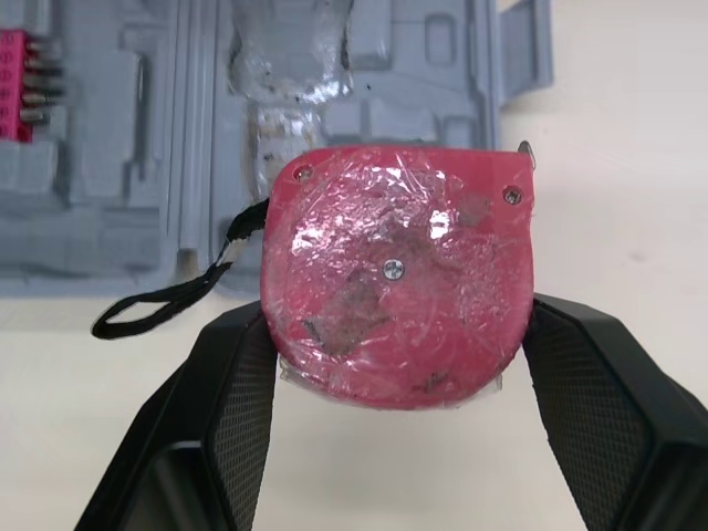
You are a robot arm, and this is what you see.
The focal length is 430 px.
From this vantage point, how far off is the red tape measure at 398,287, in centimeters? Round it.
9 cm
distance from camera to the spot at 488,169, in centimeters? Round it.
10 cm
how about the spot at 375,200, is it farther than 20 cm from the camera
no
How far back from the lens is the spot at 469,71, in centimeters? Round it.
20 cm
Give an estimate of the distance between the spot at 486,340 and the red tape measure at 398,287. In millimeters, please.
21 mm
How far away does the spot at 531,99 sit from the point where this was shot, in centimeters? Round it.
21 cm
